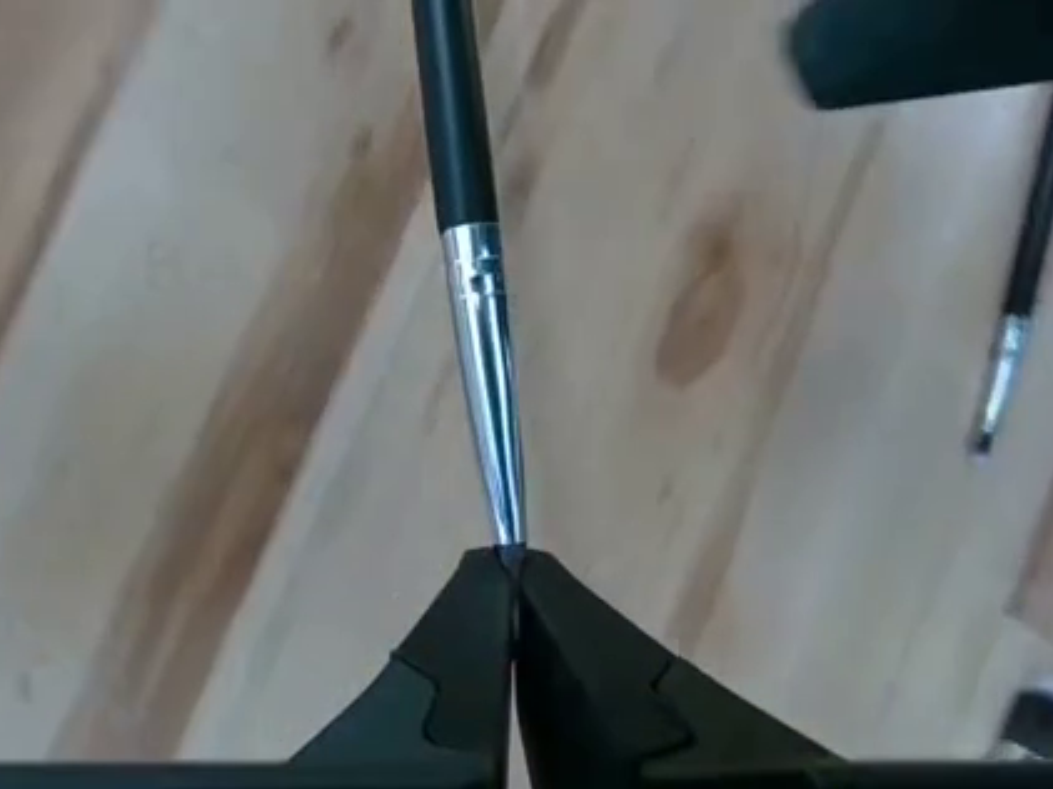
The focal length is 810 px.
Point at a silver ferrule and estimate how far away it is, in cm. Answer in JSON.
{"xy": [1006, 353], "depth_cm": 21.3}
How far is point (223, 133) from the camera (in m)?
0.111
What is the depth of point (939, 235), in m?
0.194
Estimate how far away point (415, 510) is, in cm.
13.5
